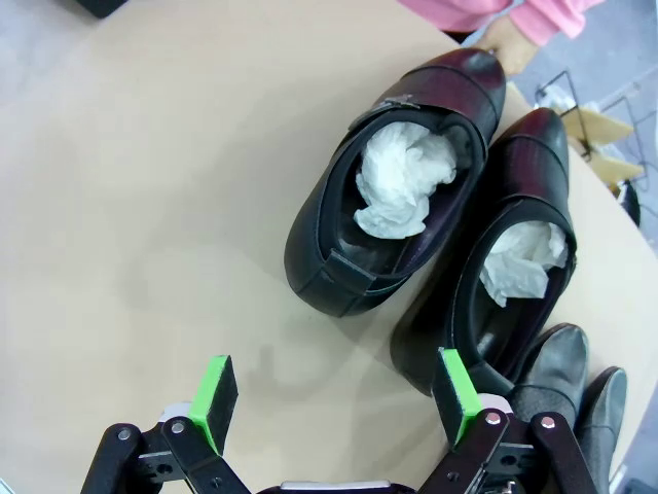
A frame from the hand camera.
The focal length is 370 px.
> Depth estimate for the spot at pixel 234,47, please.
Approximately 27.8 centimeters.
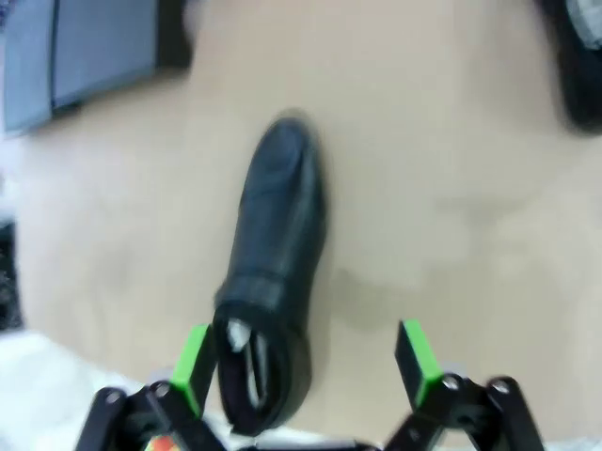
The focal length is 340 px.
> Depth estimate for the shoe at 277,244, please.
Approximately 26.1 centimeters.
